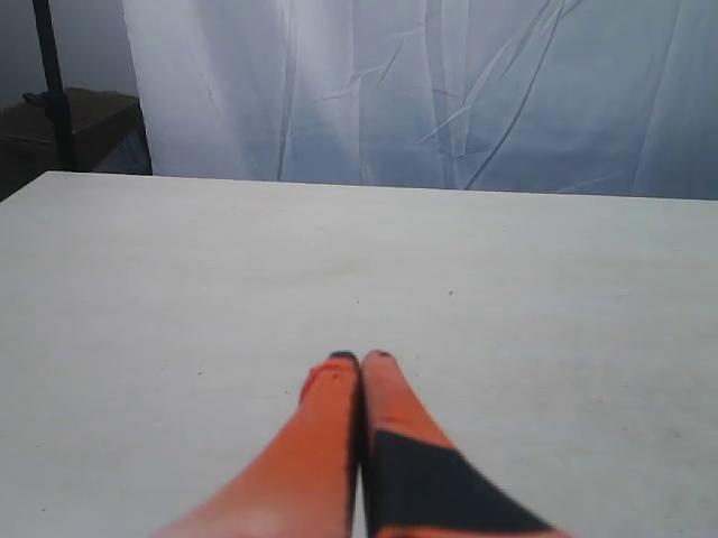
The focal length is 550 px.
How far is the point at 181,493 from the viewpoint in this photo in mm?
313

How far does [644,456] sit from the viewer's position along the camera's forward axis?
1.128 ft

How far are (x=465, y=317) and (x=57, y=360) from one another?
31.3 centimetres

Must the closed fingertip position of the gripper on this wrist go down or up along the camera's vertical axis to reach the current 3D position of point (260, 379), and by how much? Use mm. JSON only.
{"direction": "down", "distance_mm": 64}

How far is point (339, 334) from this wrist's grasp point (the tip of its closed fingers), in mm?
320

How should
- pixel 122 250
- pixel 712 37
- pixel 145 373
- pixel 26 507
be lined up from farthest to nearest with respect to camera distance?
pixel 712 37
pixel 122 250
pixel 145 373
pixel 26 507

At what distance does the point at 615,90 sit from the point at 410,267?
44.2 centimetres

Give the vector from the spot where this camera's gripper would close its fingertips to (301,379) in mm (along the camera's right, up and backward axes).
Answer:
(-41, -64, -273)

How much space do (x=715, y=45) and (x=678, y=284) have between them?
0.392m

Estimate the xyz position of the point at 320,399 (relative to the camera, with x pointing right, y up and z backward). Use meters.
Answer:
(-0.006, -0.026, -0.093)

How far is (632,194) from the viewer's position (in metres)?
0.823

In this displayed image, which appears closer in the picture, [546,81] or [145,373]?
[145,373]

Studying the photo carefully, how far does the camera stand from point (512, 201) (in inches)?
26.24

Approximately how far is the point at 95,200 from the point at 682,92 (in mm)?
758

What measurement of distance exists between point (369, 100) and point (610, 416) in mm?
541

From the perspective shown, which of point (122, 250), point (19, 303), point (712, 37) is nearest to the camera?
point (19, 303)

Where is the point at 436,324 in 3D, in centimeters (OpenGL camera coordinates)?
(6.5, -6.6, -45.1)

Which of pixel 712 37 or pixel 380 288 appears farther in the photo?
pixel 712 37

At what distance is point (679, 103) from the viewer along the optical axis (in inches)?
29.70

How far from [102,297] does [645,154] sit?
0.723 metres

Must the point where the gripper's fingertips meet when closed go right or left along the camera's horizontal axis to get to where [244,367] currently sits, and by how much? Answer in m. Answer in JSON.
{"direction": "left", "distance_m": 0.084}

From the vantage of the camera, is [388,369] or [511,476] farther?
[511,476]

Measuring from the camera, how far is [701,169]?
2.605 ft

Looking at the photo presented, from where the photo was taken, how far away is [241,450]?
34.0 centimetres

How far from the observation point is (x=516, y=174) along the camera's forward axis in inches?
32.49

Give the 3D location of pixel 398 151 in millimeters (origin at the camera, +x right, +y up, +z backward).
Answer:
(62, 137, -817)

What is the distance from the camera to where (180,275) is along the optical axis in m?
0.504
